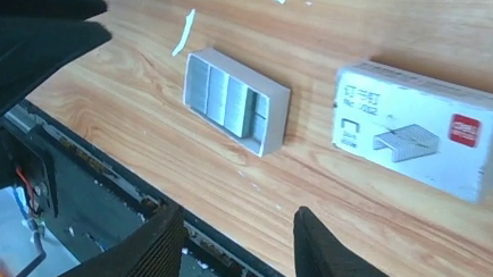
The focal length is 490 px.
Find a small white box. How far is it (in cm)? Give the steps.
Pixel: (423, 125)
Opposite edges: (405, 175), (431, 79)
Size in the image = √((431 - 405)² + (175 - 79)²) = 99 px
Real size ≈ 3.2 cm
Distance from the camera = focal length · real size / size in the image = 490 · 3.2 / 99 = 15.8 cm
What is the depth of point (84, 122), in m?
0.38
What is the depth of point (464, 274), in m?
0.17
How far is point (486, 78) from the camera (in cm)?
14.7
